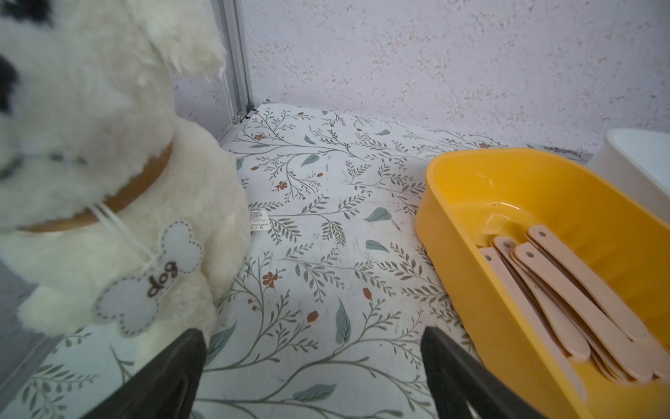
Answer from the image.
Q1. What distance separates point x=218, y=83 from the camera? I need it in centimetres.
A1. 35.5 centimetres from the camera.

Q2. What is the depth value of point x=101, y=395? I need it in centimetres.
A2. It's about 14.6 centimetres away.

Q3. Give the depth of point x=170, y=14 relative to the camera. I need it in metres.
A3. It's 0.087 metres away.

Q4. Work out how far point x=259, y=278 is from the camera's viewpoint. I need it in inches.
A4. That's 7.9 inches.

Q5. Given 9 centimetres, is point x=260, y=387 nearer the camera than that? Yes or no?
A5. no

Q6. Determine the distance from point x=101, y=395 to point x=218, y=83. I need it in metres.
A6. Estimated: 0.354 metres.

